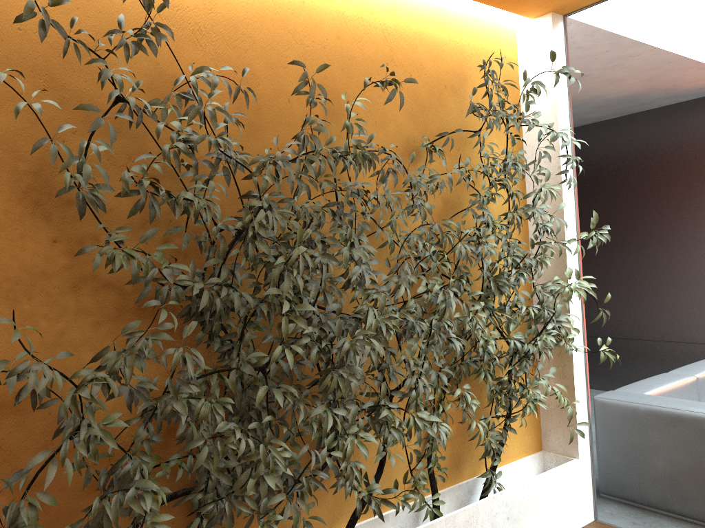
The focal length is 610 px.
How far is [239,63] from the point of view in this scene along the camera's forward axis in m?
2.58

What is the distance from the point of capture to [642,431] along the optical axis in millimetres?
3688

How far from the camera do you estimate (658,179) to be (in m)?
6.25

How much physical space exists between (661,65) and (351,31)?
303cm

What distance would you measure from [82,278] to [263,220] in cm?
67

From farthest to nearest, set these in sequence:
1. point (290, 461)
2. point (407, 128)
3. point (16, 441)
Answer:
1. point (407, 128)
2. point (290, 461)
3. point (16, 441)

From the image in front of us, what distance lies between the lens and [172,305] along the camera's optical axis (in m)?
2.36

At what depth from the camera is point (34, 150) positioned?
1.92 metres

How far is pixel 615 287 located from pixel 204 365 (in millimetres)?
5829

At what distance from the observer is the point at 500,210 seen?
3579 mm

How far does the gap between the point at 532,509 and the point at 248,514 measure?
1.87m

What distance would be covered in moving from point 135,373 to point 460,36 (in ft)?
8.16

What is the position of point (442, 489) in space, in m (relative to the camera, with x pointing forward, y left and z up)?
(3.21, -0.47, -1.19)

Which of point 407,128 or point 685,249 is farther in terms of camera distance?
point 685,249

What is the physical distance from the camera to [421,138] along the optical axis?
3.21 meters

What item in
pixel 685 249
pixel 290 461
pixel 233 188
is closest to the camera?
pixel 290 461

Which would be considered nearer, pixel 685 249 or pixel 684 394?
pixel 684 394

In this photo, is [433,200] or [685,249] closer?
[433,200]

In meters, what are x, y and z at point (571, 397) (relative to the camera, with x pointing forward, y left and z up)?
(3.56, -1.27, -0.78)

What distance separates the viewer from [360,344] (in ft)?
7.37

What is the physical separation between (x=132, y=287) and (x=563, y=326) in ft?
8.04

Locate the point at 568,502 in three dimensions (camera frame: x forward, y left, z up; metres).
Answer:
(3.46, -1.22, -1.36)

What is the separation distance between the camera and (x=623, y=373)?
6.67 meters
